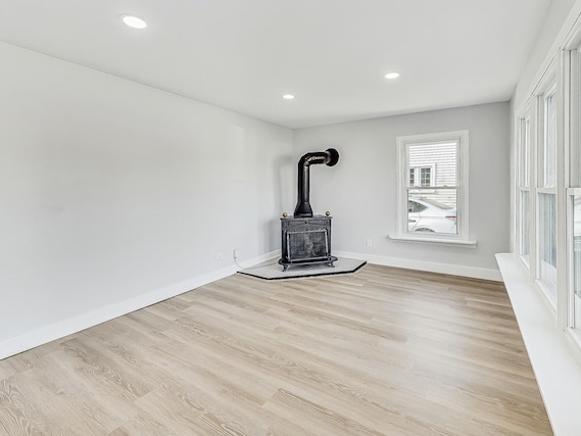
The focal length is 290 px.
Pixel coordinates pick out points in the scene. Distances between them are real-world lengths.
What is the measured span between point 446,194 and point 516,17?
2.73 m

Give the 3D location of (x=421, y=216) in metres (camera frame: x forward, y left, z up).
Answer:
(4.60, -2.10, 0.02)

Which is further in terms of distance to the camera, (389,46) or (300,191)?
(300,191)

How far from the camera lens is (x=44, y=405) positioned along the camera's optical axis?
1867 mm

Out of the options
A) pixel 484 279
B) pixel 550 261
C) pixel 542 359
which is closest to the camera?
pixel 542 359

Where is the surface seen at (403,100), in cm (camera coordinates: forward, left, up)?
(379, -150, 155)

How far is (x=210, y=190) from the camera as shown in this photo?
4161mm

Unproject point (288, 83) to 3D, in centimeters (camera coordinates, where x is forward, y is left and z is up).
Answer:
(323, 2, 149)

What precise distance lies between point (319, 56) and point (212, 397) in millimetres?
2745

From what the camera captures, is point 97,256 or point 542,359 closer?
point 542,359

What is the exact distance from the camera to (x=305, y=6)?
1.86m

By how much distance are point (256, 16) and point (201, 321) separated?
8.72ft

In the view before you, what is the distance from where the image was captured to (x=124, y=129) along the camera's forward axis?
3.18m

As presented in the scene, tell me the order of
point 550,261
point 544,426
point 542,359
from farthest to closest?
point 550,261 > point 544,426 > point 542,359

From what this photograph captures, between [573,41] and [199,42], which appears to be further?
[199,42]

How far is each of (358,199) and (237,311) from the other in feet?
9.62

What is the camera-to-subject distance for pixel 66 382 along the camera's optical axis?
6.84ft

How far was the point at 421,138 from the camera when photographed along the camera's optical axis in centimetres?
443

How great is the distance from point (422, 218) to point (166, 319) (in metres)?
3.84

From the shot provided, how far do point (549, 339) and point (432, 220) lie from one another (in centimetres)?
327

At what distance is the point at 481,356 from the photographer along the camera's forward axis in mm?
2148

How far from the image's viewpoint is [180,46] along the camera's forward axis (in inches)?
95.9

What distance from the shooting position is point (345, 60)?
2629 mm
